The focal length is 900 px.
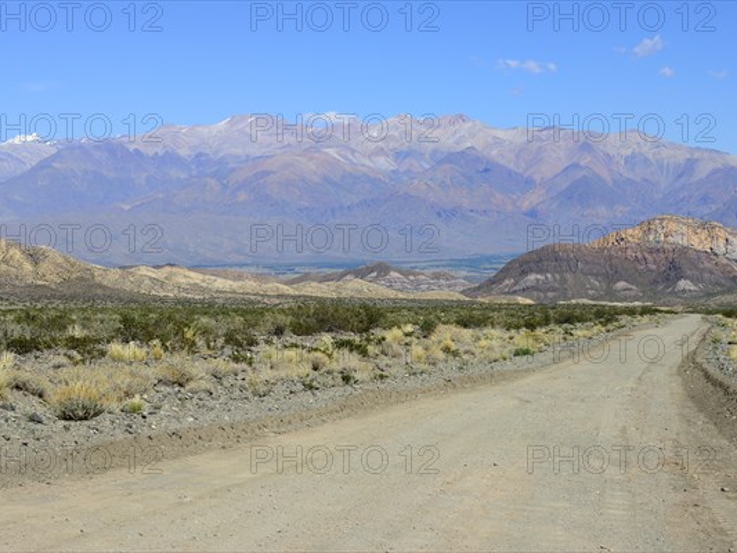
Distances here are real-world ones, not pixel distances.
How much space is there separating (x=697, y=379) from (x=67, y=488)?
20.4 m

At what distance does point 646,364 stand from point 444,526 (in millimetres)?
23739

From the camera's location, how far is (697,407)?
792 inches

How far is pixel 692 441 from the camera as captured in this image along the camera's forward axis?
15295 mm

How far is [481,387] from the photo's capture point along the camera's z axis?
22.7 m

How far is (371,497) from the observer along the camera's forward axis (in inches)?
415

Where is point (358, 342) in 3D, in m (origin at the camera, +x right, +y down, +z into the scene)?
(-0.33, 2.28, 31.20)

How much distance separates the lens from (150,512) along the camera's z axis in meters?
9.62

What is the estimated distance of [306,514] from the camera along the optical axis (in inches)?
380

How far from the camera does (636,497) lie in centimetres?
1099

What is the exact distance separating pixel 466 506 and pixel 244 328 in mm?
25693

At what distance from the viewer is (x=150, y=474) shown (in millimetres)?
11626

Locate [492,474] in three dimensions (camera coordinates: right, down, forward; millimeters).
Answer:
(1654, 2638, 11939)

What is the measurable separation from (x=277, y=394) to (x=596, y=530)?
1059 cm

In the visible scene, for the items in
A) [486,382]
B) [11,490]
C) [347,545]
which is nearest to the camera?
[347,545]

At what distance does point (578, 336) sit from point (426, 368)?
21.8m

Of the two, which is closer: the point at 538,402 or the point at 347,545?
the point at 347,545

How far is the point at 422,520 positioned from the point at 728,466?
19.8 feet

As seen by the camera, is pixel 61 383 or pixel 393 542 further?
pixel 61 383

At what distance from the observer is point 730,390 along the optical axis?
22.2 meters

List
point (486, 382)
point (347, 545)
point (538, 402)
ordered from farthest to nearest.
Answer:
point (486, 382), point (538, 402), point (347, 545)

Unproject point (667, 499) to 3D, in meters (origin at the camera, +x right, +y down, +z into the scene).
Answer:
(3.65, 2.73, 10.92)

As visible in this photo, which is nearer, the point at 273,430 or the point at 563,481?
the point at 563,481
